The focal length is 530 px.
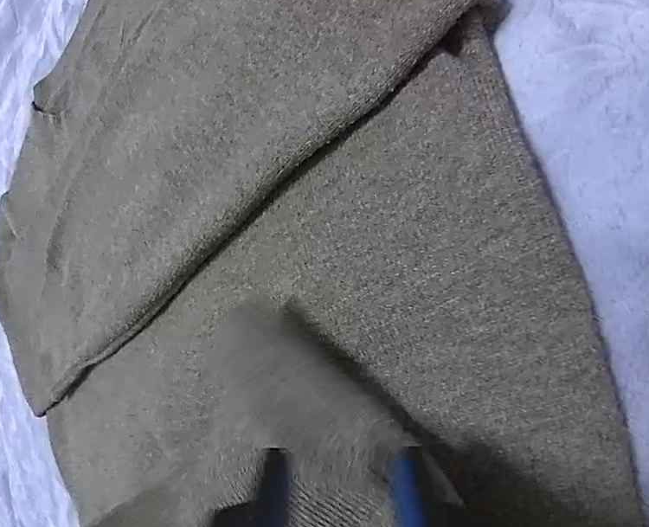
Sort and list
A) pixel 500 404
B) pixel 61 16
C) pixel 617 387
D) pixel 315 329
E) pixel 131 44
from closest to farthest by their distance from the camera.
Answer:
pixel 617 387 < pixel 500 404 < pixel 315 329 < pixel 131 44 < pixel 61 16

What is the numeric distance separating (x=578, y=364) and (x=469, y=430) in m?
0.037

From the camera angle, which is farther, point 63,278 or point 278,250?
point 63,278

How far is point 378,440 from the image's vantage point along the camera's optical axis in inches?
5.77

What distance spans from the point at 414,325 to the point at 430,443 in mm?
34

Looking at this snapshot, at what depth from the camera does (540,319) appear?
12.4 cm

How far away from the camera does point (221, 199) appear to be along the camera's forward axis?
8.31 inches

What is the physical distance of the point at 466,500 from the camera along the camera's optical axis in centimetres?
13.4

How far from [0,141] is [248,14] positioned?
38.2 centimetres

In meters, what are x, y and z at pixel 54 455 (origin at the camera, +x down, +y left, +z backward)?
(0.152, 0.225, -0.377)

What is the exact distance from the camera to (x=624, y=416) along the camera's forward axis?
10.6 centimetres

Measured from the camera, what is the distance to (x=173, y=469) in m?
0.239

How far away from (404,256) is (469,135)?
0.130 feet

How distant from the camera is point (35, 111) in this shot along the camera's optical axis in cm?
36.8

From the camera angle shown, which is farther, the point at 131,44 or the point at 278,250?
the point at 131,44

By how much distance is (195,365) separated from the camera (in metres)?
0.227

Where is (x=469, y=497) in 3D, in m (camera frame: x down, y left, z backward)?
(0.064, -0.040, -0.134)

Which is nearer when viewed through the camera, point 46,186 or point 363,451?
point 363,451

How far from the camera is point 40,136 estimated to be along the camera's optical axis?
1.204 feet

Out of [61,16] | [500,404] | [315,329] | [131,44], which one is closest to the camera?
[500,404]

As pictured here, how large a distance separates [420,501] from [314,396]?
0.251 feet

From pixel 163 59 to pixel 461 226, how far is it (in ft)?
0.601

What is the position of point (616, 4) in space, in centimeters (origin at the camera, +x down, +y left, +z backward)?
(-7.0, -7.5, -11.2)
